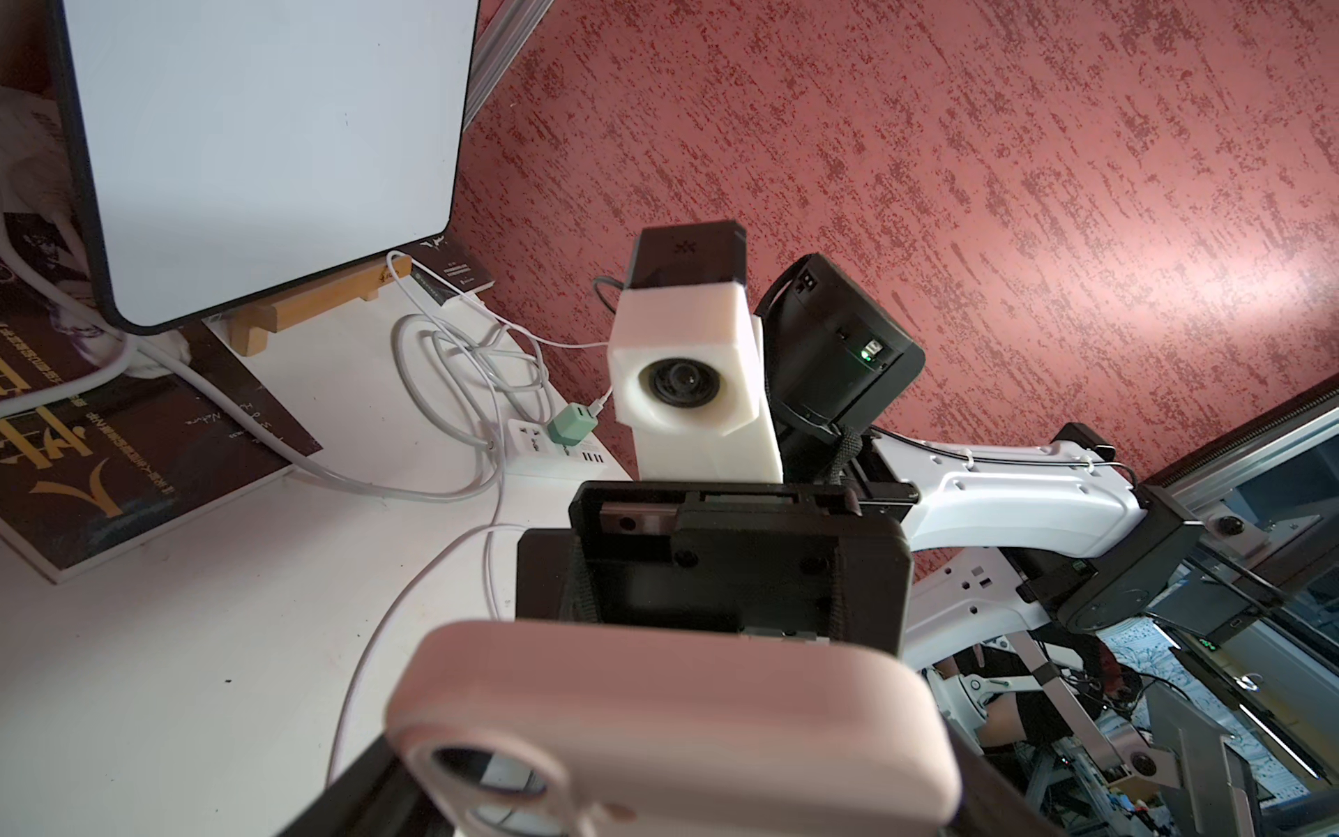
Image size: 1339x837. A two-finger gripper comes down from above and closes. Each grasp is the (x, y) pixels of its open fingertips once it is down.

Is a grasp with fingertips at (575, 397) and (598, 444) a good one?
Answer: Yes

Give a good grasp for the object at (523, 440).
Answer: [[566, 391], [600, 445]]

